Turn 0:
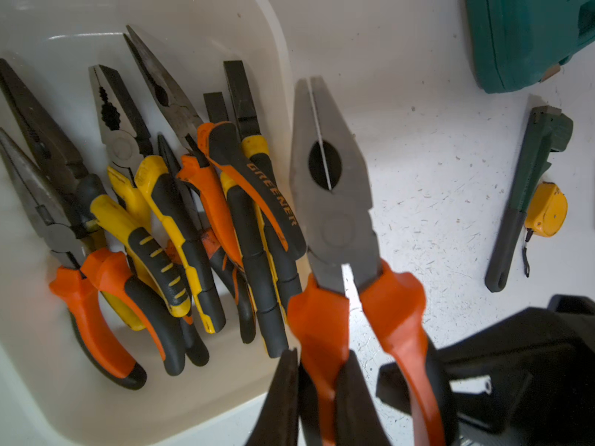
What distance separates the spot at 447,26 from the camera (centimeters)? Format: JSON {"answer_cm": 22.7}
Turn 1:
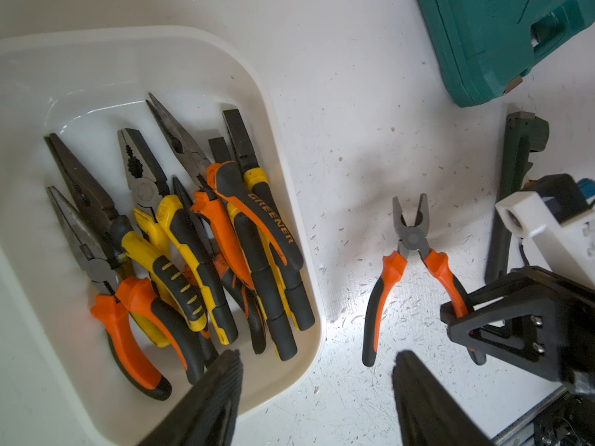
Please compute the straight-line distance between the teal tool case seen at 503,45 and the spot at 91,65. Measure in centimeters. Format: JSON {"answer_cm": 34.2}
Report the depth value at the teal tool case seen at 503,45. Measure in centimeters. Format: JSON {"answer_cm": 22.7}
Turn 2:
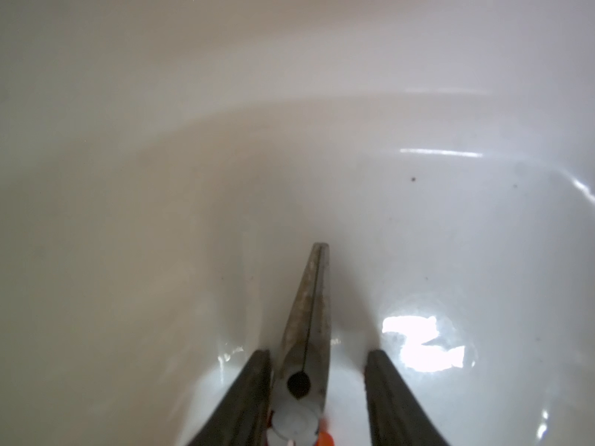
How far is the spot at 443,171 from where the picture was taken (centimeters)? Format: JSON {"answer_cm": 7.1}
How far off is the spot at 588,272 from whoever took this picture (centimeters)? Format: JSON {"answer_cm": 7.2}
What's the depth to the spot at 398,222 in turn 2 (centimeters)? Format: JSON {"answer_cm": 8.0}
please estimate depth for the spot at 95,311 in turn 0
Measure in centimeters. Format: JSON {"answer_cm": 17.0}
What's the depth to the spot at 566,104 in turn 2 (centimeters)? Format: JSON {"answer_cm": 6.1}
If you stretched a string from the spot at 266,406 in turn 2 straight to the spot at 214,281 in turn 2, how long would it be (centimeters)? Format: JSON {"answer_cm": 4.5}
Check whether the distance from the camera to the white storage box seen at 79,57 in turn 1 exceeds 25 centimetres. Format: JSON {"answer": false}
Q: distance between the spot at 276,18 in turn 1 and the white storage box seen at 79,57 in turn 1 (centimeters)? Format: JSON {"answer_cm": 15.2}
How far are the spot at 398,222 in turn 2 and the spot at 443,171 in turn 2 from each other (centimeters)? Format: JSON {"answer_cm": 2.0}
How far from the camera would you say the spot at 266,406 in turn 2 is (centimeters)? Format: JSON {"answer_cm": 8.9}
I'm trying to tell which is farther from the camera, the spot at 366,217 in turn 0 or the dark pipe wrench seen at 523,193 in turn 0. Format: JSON {"answer": "dark pipe wrench seen at 523,193 in turn 0"}
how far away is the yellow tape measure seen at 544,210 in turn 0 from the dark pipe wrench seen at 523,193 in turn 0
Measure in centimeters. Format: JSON {"answer_cm": 4.4}
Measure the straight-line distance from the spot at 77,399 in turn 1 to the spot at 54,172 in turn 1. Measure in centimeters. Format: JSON {"answer_cm": 14.4}
